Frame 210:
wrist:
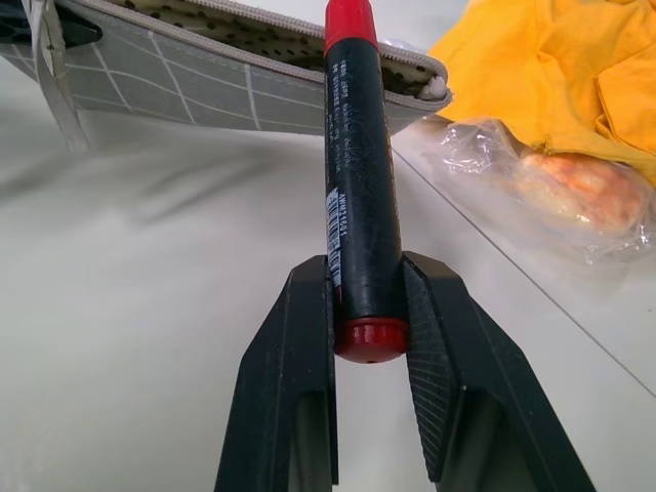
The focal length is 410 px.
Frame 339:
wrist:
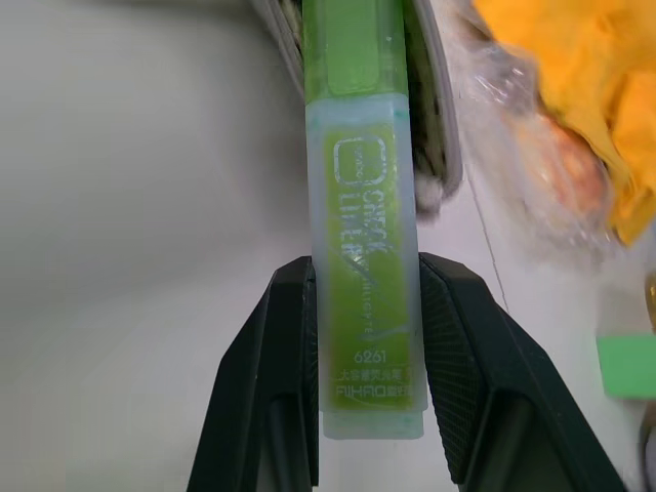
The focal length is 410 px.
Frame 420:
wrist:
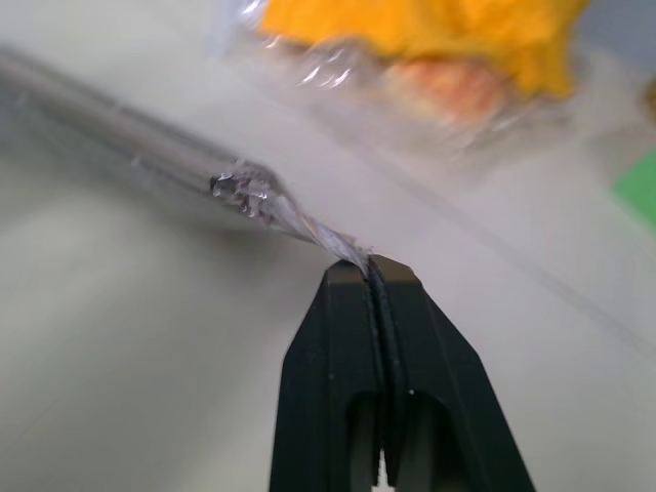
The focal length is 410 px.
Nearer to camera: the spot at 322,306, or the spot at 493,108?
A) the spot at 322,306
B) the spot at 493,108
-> A)
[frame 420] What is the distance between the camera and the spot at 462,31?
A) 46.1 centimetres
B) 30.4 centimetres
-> B)
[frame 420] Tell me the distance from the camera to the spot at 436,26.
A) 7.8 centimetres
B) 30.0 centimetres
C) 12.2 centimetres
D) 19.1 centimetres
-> B)
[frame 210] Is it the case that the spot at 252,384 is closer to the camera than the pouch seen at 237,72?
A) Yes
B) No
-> A)
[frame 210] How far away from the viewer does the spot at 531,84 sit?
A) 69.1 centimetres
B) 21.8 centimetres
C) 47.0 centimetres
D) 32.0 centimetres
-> D)
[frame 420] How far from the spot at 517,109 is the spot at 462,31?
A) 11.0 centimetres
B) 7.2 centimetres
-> B)
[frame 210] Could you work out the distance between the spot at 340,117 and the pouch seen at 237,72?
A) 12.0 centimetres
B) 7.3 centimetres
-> B)
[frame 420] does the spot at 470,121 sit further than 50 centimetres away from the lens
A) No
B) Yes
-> A)
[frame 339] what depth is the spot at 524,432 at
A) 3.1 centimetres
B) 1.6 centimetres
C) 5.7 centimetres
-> C)
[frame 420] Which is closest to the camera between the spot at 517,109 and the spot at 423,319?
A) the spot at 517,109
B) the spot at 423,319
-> B)
